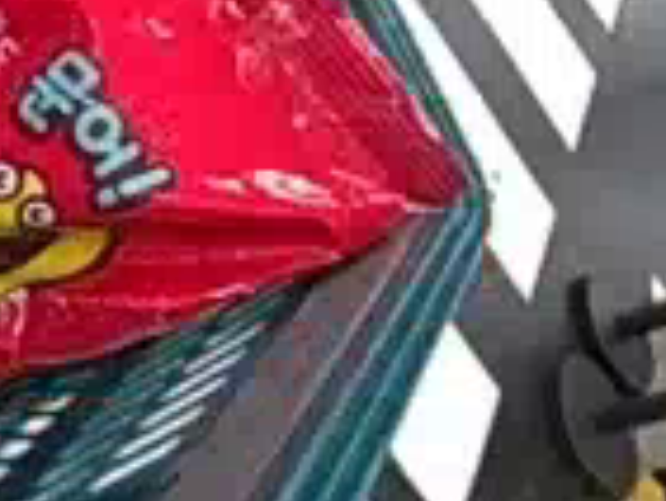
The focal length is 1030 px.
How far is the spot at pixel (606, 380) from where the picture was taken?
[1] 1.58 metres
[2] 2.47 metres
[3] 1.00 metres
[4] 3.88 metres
[2]
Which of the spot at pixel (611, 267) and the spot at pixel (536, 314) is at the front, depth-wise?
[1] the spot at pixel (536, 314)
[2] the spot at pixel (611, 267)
[1]
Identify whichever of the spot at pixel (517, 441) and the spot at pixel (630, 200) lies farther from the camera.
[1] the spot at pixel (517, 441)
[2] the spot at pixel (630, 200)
[2]
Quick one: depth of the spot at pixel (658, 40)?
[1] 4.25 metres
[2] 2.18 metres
[1]
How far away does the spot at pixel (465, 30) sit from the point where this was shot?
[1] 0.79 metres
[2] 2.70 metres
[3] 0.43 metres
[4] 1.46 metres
[2]
